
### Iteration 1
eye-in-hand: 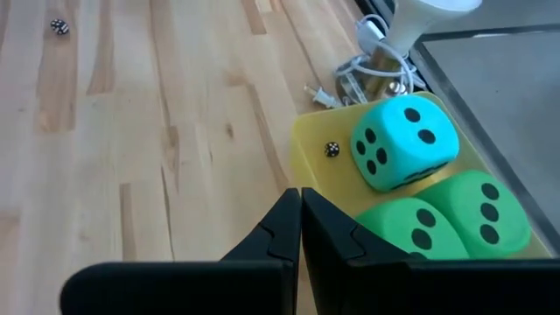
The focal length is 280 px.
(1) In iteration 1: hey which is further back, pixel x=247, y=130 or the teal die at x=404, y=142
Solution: Pixel x=247, y=130

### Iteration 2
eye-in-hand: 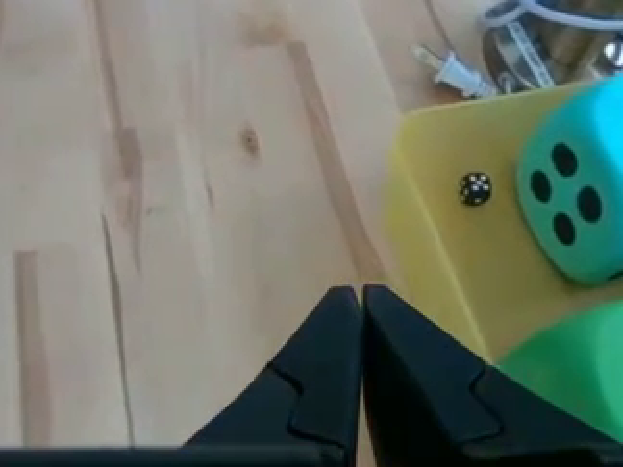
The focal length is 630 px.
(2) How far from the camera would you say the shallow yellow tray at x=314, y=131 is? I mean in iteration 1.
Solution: 32 centimetres
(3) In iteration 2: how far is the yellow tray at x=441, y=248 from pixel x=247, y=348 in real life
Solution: 11 centimetres
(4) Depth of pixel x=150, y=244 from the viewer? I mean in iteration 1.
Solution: 28 centimetres
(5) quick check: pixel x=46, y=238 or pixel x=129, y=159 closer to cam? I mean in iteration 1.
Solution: Pixel x=46, y=238
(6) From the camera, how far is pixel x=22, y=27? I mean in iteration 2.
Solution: 37 centimetres
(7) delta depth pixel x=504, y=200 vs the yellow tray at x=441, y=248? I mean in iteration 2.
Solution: 9 centimetres
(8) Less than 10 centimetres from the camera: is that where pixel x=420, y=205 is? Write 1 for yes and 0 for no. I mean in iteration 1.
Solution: 0
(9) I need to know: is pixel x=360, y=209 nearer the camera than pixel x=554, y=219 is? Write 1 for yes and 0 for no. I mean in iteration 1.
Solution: 1
